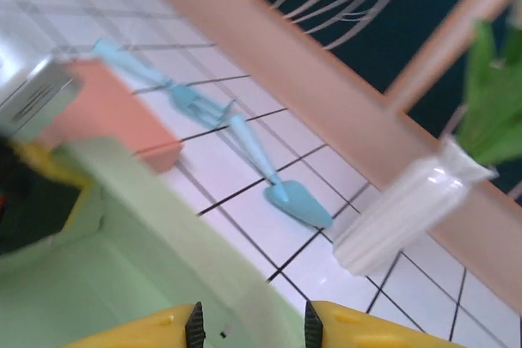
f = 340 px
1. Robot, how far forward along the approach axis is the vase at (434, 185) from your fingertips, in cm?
approx. 21.8 centimeters
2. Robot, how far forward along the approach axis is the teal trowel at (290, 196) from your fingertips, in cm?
approx. 32.7 centimeters
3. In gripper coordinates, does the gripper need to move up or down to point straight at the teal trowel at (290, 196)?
down
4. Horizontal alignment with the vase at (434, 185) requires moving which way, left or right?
right
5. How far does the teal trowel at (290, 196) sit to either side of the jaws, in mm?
right by 53 millimeters
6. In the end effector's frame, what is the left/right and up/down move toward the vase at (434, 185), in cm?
right by 17.2 centimeters, down by 6.0 centimeters
